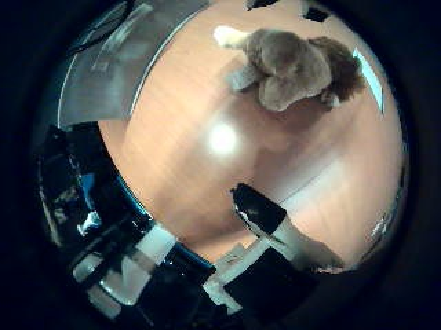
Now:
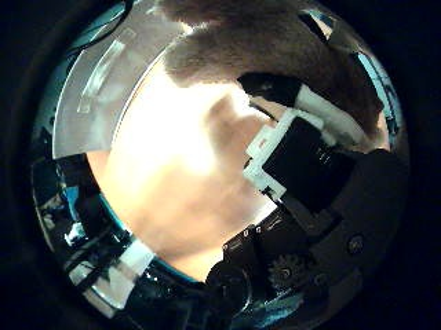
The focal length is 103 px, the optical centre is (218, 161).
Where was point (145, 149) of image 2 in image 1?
[173, 109]
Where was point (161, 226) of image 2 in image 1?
[188, 206]
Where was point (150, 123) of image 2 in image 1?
[180, 78]
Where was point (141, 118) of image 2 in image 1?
[167, 77]
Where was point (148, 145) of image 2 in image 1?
[176, 103]
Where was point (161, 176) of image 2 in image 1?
[194, 140]
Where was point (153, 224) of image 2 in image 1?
[178, 205]
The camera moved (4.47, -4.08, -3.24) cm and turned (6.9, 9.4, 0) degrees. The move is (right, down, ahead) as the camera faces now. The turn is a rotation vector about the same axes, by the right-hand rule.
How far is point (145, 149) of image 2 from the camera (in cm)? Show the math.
In image 1: (173, 109)
Lens distortion: too large to triangulate
Depth by eye ≈ 16.9 cm
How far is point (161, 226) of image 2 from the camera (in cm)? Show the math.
In image 1: (188, 206)
Lens distortion: too large to triangulate
Depth by eye ≈ 19.6 cm
